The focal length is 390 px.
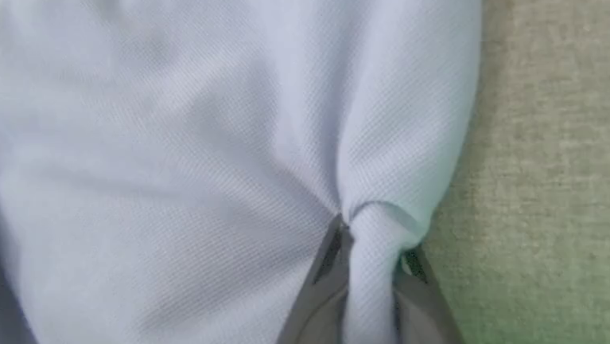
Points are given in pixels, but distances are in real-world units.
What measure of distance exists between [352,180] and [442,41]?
3.8 cm

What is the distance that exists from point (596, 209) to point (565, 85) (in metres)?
0.028

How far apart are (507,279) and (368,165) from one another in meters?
0.040

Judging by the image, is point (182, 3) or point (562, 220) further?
point (182, 3)

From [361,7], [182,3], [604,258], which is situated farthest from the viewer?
[182,3]

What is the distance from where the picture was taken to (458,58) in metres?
0.087

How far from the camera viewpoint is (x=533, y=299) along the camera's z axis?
0.257 ft

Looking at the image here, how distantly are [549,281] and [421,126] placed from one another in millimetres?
44

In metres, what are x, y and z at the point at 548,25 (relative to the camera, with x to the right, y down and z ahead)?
(0.055, -0.034, 0.081)

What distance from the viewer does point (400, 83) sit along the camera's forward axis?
89mm

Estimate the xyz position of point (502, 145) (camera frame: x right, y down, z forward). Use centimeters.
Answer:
(4.5, -0.6, 8.5)

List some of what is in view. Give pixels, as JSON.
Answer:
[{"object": "blue knit", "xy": [373, 248]}]

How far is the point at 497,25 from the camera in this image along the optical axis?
8.8 cm

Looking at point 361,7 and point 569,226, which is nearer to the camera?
point 569,226

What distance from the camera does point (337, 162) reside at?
104 mm

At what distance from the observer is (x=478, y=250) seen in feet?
0.282

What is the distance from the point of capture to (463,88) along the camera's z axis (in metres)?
0.088

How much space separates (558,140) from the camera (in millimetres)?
78
